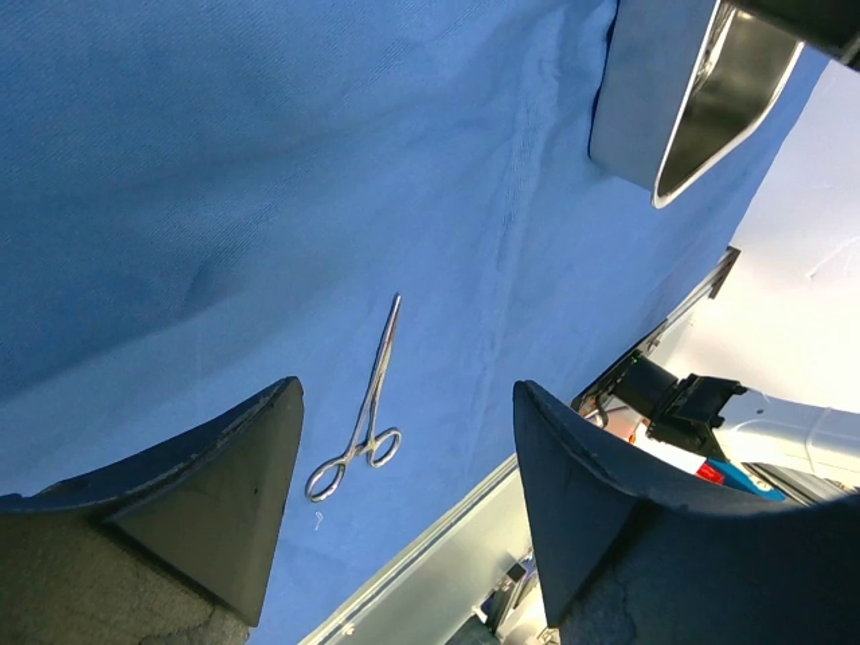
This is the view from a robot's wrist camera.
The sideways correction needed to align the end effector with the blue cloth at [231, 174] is 5.0 centimetres left.
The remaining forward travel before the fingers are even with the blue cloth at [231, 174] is 4.4 centimetres.
